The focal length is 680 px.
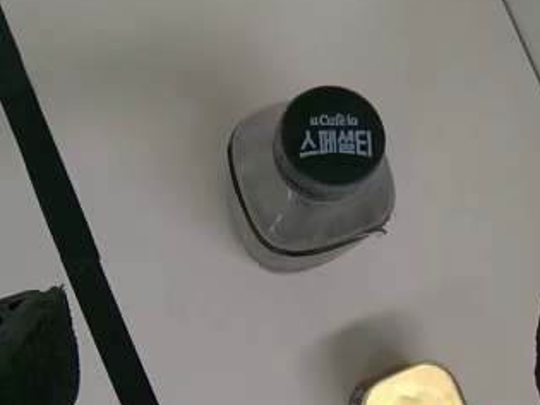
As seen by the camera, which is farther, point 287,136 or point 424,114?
point 424,114

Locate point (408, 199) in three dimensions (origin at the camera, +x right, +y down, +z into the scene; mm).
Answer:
(87, -2, 415)

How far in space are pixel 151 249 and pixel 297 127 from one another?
176 mm

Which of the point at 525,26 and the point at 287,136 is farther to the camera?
the point at 525,26

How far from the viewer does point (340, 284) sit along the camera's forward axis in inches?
15.72

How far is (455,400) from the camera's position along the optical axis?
34.4cm

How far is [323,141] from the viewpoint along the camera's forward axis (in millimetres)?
245

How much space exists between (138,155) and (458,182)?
0.196 meters

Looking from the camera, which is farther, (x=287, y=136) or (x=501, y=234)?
(x=501, y=234)

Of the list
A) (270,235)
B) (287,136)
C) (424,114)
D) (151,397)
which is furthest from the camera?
(424,114)

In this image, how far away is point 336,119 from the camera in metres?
0.248

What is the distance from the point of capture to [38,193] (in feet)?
1.303

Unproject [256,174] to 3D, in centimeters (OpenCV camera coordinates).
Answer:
(-0.5, -1.1, 27.8)

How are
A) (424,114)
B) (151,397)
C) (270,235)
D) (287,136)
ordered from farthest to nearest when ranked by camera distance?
1. (424,114)
2. (151,397)
3. (270,235)
4. (287,136)

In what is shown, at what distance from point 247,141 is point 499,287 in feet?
0.693

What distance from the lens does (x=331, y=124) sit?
0.247 meters

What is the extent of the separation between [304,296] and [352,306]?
0.097 ft

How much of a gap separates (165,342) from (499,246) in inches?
8.34

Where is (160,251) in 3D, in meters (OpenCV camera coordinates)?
(-0.062, 0.029, 0.395)

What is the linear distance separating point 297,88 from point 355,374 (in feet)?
0.584

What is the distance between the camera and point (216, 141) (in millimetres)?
413

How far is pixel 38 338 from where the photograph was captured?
10.5cm

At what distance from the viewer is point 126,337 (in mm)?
383
